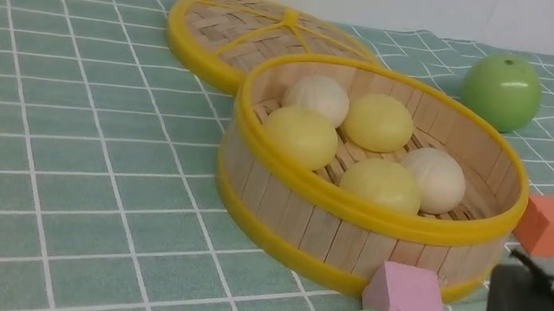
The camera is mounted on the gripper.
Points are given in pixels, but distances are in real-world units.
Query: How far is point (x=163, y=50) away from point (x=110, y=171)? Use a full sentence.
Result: Going straight from point (x=163, y=50) to point (x=110, y=171) covers 20.6 cm.
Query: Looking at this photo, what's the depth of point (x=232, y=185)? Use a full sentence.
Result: From where the picture was taken, point (x=232, y=185) is about 48.6 cm away.
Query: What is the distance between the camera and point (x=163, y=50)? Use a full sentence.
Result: The distance between the lens and point (x=163, y=50) is 66.3 cm.
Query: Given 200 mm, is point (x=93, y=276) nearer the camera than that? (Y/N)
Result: N.
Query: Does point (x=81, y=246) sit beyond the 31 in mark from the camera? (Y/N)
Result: N.
